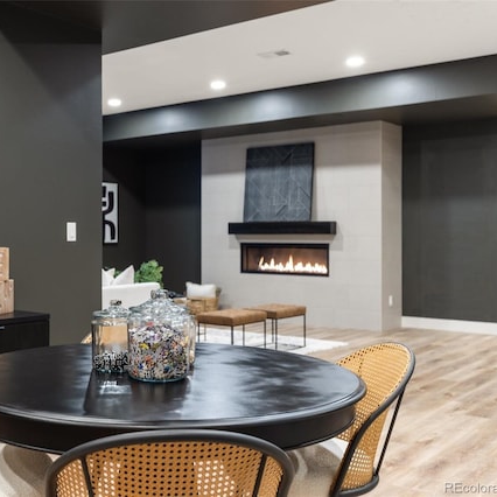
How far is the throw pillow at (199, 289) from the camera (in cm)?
913.3
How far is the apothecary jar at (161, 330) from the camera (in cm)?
185.7
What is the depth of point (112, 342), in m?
1.982
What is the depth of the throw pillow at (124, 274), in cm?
713.1
